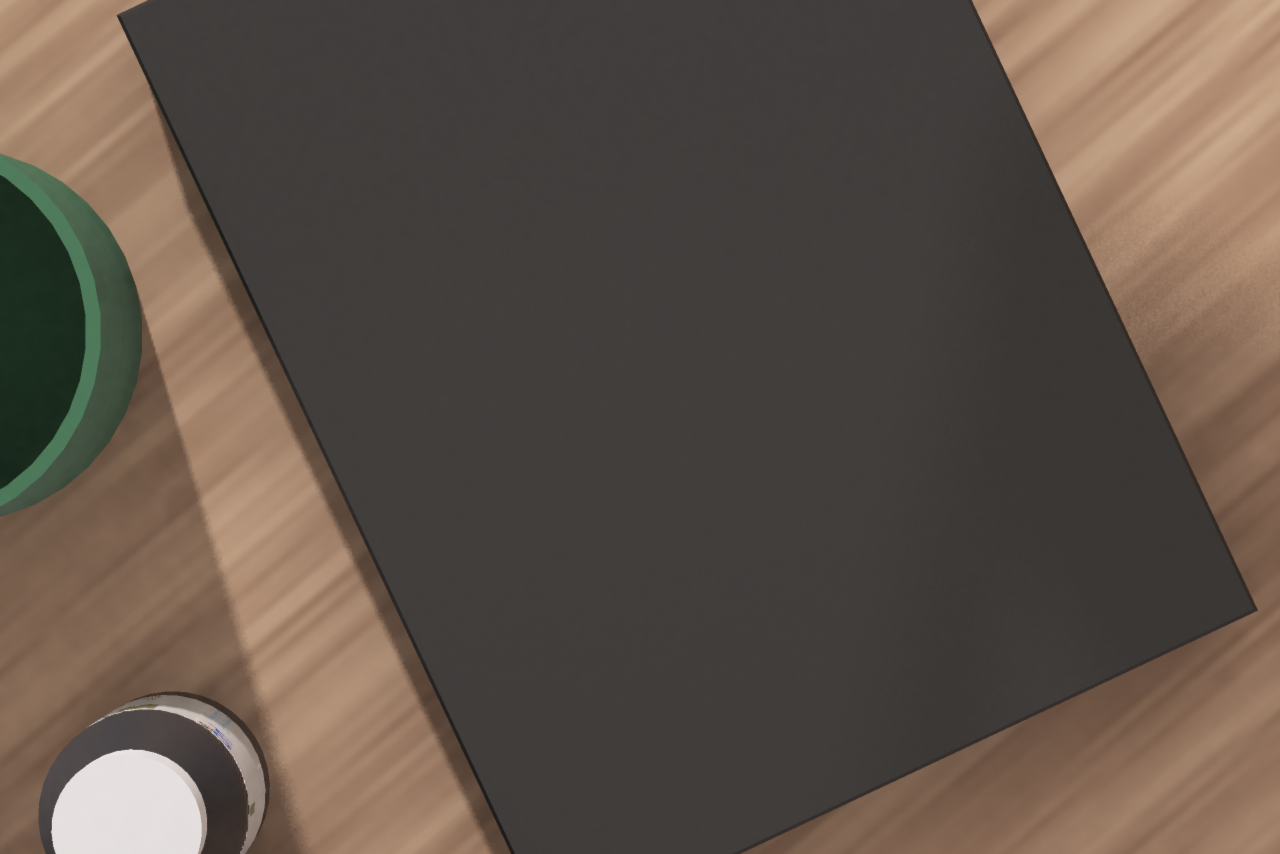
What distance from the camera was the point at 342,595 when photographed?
112.3 centimetres

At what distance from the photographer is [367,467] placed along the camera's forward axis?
109.2 cm

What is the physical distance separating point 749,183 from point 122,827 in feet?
0.642

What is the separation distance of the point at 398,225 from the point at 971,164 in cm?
12.3

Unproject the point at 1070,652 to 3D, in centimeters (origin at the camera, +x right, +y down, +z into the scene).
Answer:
(9.2, 4.8, 109.3)

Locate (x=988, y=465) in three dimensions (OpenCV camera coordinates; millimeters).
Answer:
(74, 8, 1092)

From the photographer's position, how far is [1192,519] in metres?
1.092

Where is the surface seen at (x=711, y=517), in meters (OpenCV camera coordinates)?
(0.015, 0.019, 1.092)

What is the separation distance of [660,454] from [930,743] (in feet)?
0.277

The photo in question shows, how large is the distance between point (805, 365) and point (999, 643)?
72 mm

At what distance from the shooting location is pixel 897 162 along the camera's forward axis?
109.2 centimetres

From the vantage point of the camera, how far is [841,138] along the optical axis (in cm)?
109.2

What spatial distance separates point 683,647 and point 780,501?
37 mm

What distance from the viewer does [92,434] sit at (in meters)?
1.076

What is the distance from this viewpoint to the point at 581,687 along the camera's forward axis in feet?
3.585

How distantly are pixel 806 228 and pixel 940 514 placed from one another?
0.221 feet

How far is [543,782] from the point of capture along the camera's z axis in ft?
3.586

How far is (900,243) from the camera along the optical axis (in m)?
1.092
